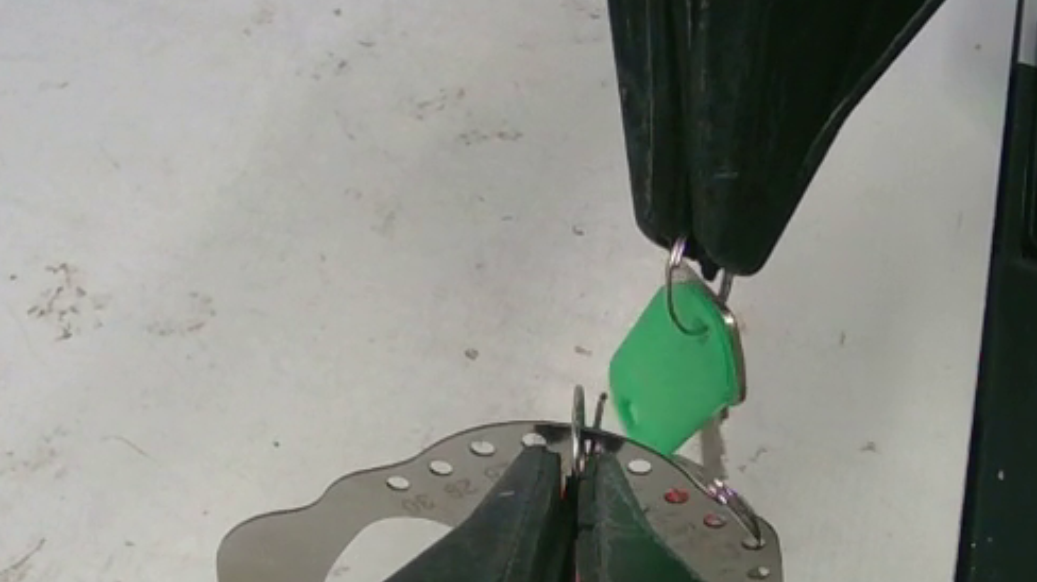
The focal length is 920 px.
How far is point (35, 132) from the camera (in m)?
0.40
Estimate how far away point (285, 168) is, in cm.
40.2
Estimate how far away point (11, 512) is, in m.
0.30
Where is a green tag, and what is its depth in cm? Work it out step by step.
Location: (674, 372)
Edges: (638, 321), (712, 417)
Apparent size = √((712 - 638)² + (417 - 321)²) = 121 px
Physical size ≈ 2.0 cm
Depth = focal length × physical size / apparent size = 920 × 2.0 / 121 = 15.2 cm
